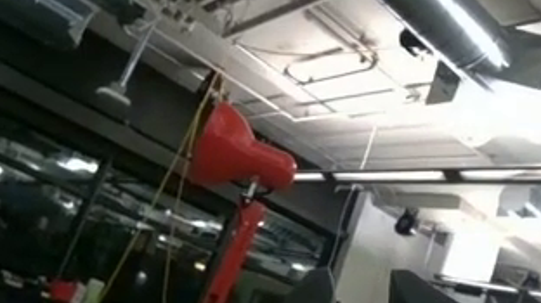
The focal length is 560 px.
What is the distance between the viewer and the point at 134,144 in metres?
4.909

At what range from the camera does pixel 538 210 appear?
168.24 inches

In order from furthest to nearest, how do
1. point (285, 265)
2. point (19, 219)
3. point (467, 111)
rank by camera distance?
point (285, 265) > point (19, 219) > point (467, 111)

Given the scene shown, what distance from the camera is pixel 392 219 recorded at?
5483 mm

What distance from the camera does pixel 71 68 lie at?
481.7cm

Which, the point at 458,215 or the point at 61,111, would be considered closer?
the point at 61,111

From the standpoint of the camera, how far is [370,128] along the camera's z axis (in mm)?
4593

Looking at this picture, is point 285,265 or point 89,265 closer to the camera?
point 89,265

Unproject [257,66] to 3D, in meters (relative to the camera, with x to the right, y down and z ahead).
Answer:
(-0.092, -0.660, 4.519)

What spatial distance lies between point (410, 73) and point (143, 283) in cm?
273.6

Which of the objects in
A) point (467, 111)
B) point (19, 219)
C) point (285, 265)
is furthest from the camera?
point (285, 265)

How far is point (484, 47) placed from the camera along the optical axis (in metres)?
2.567

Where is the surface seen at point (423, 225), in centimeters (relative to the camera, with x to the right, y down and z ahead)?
(156.7, 76.0, 560.2)

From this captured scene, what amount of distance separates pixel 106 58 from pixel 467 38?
334.1cm

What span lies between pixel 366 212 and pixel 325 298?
17.732 ft

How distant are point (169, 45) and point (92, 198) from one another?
4.561 feet

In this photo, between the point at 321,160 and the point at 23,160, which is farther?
the point at 321,160

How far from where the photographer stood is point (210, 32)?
4.306m

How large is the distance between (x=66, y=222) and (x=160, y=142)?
1.016 m

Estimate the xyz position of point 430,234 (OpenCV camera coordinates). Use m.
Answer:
(1.655, 0.857, 5.648)

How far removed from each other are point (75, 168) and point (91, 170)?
119 millimetres

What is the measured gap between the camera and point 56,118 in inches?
185.31

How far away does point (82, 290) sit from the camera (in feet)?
13.878
